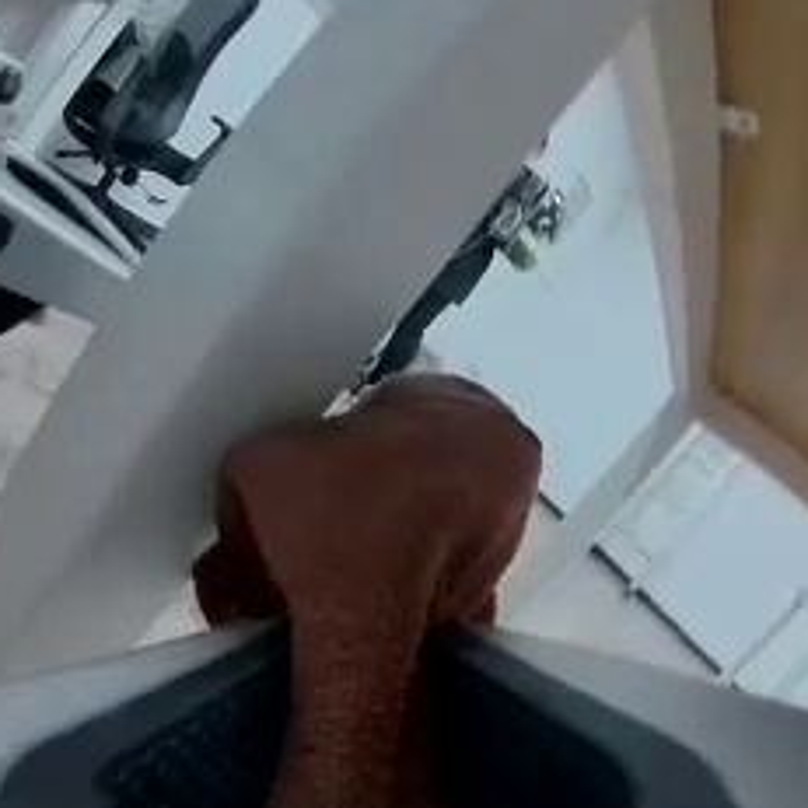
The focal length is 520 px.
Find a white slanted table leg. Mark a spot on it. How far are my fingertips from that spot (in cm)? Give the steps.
Where the fingertips would meet: at (344, 607), depth ≈ 10.7 cm
White slanted table leg: at (383, 141), depth ≈ 10.8 cm
Ahead = object depth − fingertip depth = 10.8 − 10.7 = 0.1 cm
Right of the fingertips ≈ 0.8 cm
Down from the fingertips ≈ -10.0 cm
Total distance = √(ahead² + right² + down²) = √(0.1² + 0.8² + (-10.0)²) = 10.0 cm
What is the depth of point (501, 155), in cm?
13.4
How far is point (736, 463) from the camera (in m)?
3.302
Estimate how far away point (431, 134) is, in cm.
11.5
